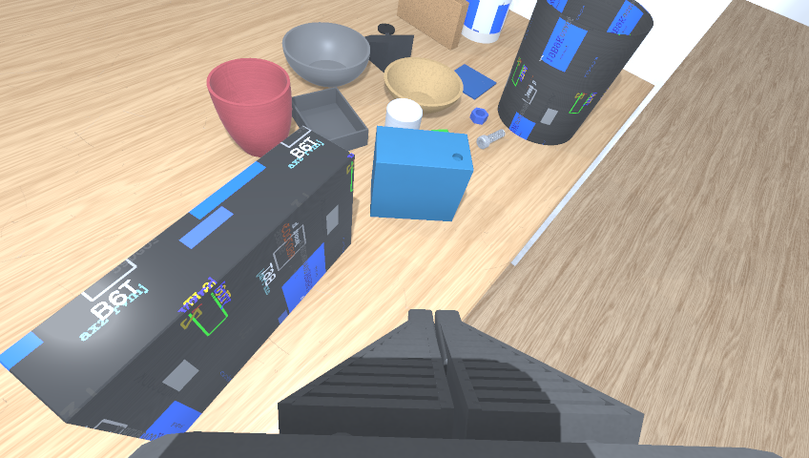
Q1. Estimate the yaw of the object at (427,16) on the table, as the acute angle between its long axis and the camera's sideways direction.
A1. 44°

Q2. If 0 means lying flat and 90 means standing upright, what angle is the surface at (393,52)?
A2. 90°

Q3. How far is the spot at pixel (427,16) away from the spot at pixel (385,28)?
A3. 65 millimeters

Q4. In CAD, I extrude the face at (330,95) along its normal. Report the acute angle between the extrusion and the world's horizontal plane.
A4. 0°

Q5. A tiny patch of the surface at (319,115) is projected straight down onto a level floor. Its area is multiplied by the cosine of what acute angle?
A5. 0°

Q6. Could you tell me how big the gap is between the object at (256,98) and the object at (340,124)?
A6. 13 millimeters

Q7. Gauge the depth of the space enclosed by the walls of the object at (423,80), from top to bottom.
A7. 31 millimeters

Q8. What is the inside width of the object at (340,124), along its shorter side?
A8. 54 millimeters

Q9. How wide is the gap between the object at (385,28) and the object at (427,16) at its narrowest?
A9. 32 millimeters

